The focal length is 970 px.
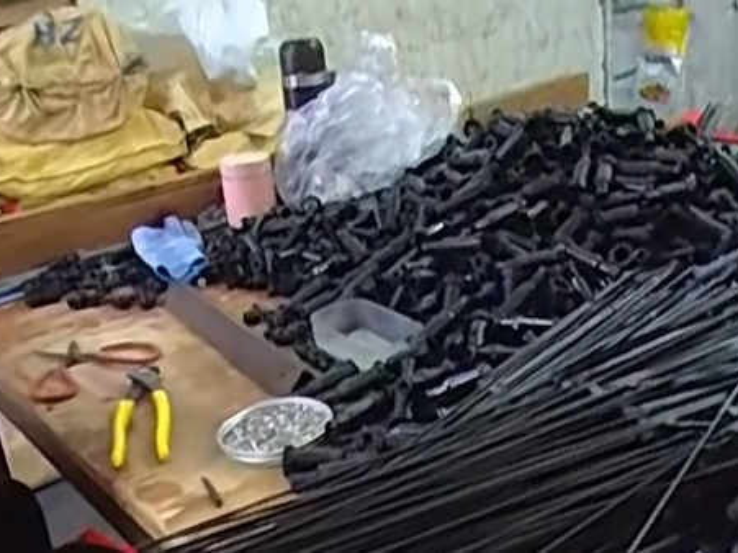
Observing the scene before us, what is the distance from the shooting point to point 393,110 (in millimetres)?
1202

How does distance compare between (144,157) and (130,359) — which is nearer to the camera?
(130,359)

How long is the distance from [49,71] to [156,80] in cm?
23.3

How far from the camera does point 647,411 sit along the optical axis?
60.0 cm

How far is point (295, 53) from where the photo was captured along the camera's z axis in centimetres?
127.8

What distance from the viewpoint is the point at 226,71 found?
7.371 feet

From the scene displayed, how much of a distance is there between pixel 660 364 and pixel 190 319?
536 millimetres

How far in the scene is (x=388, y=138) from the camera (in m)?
1.217

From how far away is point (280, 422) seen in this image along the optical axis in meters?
0.789

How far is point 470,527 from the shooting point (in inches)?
21.08

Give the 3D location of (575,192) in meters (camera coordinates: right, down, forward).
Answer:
(0.200, -0.082, 0.935)

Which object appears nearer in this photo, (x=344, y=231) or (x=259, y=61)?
(x=344, y=231)

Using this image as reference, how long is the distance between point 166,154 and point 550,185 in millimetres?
1542

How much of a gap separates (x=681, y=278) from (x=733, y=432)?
0.282 meters

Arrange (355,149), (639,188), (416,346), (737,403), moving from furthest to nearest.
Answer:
(355,149) → (639,188) → (416,346) → (737,403)

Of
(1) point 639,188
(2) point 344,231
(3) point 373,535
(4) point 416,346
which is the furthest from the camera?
(2) point 344,231

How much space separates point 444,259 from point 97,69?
5.313ft

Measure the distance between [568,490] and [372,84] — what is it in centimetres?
71.5

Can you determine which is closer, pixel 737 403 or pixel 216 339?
pixel 737 403

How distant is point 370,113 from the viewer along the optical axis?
117.3 centimetres

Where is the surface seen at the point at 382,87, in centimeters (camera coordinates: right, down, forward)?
(1.6, -23.0, 118.0)

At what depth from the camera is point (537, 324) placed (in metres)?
0.822

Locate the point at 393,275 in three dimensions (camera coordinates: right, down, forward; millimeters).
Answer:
(24, -1, 927)
